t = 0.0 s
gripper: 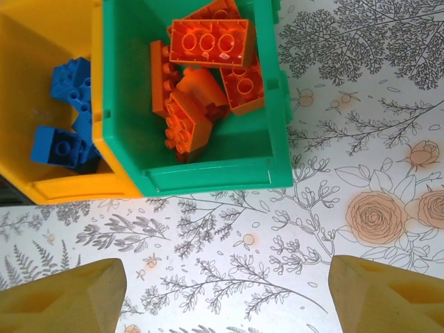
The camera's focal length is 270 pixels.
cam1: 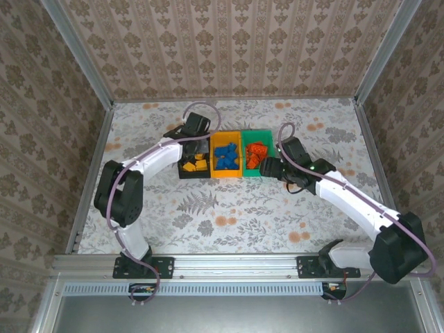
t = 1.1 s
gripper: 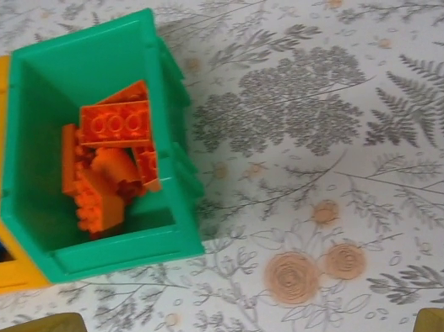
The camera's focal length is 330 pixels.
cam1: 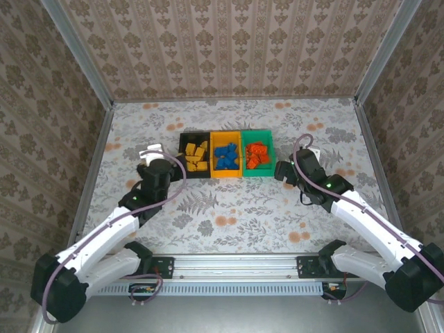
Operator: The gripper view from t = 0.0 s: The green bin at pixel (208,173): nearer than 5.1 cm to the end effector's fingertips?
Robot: No.
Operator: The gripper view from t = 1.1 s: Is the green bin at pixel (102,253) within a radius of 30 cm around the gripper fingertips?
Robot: Yes.
